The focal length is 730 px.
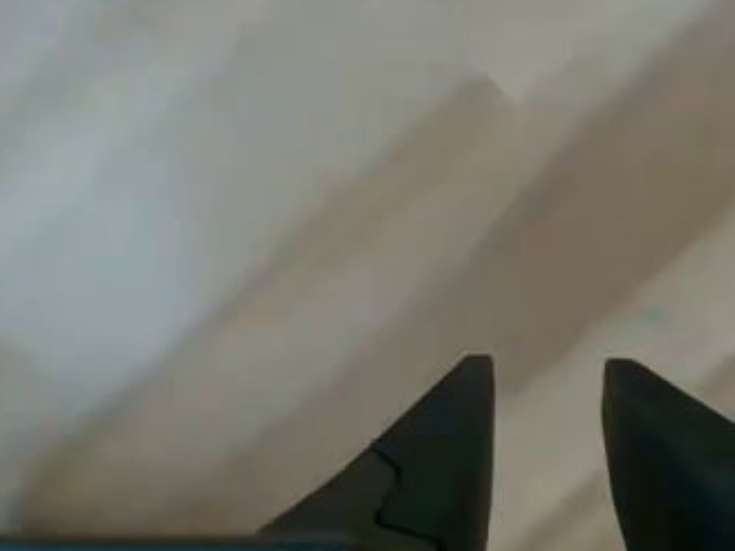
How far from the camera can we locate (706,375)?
0.182m

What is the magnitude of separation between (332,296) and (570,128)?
0.228ft

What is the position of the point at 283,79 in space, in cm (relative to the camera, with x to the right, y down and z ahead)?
(-1.8, -4.4, 16.6)

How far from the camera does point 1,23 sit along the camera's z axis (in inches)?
6.49

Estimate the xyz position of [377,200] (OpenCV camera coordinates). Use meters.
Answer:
(0.003, -0.018, 0.172)

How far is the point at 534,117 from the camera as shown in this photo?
0.549 feet

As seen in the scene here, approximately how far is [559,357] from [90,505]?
120mm

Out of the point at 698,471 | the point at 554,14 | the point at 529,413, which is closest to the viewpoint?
the point at 698,471

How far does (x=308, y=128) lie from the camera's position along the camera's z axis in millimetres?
169

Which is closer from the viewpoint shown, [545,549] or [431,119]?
[431,119]

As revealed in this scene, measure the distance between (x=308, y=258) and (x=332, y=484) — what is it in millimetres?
109

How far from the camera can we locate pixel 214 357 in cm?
18.1

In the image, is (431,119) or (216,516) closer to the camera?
(431,119)

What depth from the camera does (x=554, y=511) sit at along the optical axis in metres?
0.191

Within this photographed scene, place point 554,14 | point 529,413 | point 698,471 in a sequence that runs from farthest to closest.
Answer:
point 529,413, point 554,14, point 698,471

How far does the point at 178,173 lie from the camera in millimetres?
171

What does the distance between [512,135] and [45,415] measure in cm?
12.8

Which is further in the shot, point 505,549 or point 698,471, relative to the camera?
point 505,549

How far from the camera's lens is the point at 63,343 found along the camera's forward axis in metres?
0.181

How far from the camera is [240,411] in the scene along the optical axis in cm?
18.4

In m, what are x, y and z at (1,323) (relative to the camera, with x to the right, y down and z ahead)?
(-0.081, 0.011, 0.180)

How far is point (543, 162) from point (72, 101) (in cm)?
10.5

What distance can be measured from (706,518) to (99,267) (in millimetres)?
147
